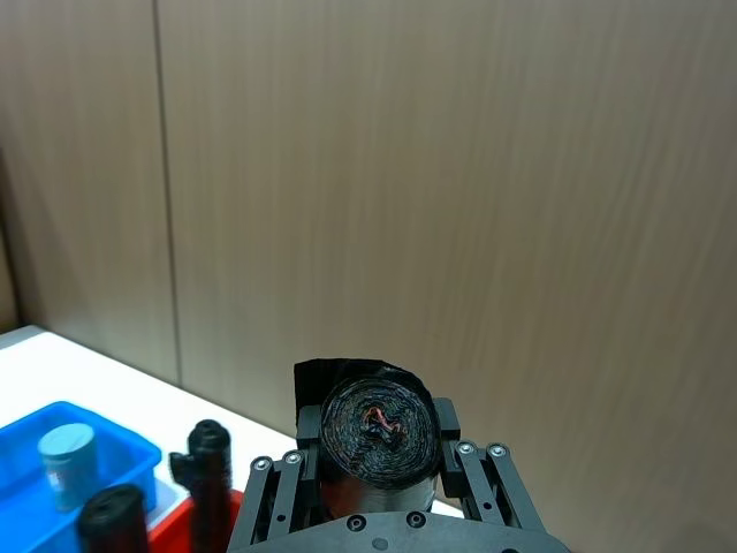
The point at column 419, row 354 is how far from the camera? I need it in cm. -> about 50.5cm
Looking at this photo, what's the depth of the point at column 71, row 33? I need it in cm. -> about 59.3cm
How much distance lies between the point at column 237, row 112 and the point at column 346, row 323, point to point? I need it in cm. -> about 27.5cm
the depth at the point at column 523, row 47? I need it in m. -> about 0.376m
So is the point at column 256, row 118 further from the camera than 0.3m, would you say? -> yes
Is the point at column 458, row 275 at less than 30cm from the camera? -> no
